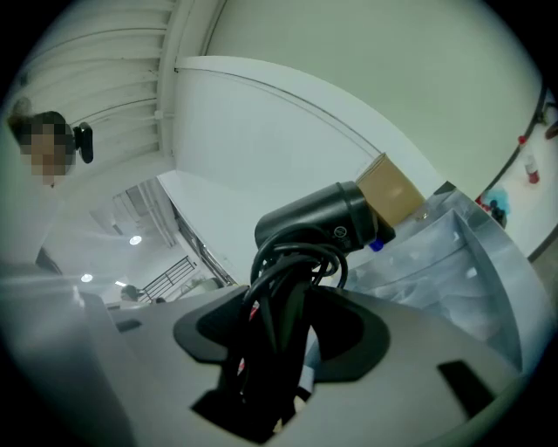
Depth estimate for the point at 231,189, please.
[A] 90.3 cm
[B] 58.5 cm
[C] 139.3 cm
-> A
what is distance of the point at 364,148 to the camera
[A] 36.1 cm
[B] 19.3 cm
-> A
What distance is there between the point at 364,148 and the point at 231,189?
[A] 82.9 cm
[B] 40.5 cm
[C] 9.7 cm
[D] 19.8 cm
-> A
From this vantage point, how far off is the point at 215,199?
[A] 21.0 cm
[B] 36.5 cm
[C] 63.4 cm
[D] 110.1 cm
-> D
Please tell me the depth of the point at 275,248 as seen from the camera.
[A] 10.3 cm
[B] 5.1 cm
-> A
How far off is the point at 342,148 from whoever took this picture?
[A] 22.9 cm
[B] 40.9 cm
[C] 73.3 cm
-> B
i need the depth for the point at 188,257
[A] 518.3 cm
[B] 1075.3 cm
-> A
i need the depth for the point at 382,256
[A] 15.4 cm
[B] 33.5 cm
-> B
